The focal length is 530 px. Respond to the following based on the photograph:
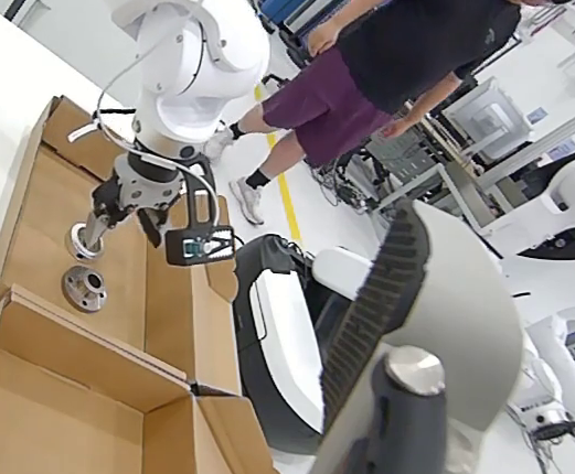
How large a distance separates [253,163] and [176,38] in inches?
115.65

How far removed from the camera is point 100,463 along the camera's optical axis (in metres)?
0.464

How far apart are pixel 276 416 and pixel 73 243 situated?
4.132 ft

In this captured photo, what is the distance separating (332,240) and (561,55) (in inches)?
146.41

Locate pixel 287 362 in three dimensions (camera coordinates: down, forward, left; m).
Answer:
(0.375, 1.663, 0.015)

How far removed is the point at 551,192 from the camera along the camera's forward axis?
1441mm

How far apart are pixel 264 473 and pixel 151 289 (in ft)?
0.852

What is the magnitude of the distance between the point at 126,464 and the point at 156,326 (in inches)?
6.53

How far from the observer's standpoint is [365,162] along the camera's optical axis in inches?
190.83

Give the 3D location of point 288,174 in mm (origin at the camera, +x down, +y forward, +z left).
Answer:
(-433, 3781, 25)

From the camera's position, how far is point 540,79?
5875 millimetres

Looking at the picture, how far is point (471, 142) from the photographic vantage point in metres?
4.848

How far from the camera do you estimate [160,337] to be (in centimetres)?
59.7

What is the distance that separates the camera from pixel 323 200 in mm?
4040

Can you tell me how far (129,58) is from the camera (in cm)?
107.8

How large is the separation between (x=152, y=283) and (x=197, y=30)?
0.346 meters

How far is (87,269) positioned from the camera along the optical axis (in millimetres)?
572

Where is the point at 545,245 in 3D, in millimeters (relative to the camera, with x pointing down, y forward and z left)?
(18, 1521, -627)
